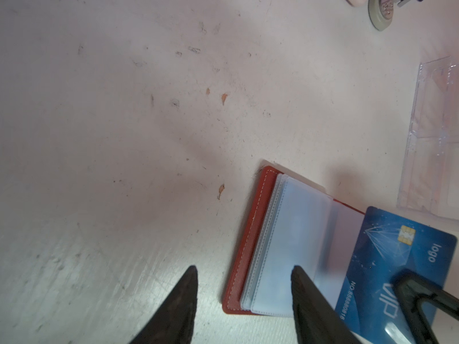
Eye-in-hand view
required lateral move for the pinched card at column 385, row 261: Right
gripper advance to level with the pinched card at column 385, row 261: 3.6 cm
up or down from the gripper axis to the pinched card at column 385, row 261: Down
